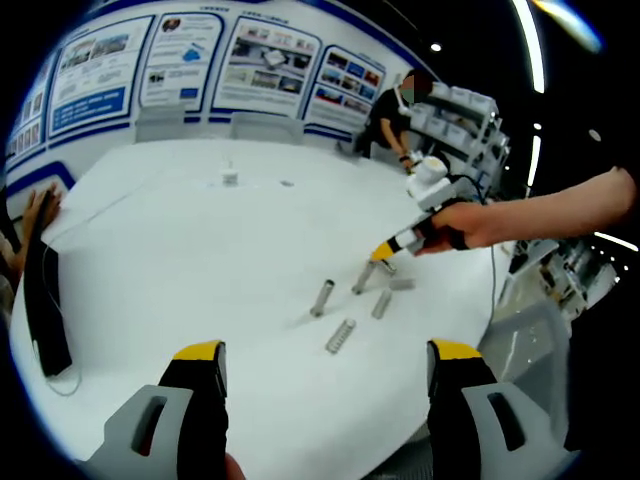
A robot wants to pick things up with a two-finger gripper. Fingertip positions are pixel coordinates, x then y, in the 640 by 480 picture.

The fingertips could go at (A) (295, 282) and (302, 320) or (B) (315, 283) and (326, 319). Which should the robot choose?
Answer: B

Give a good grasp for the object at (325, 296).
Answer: [[305, 301], [338, 299]]

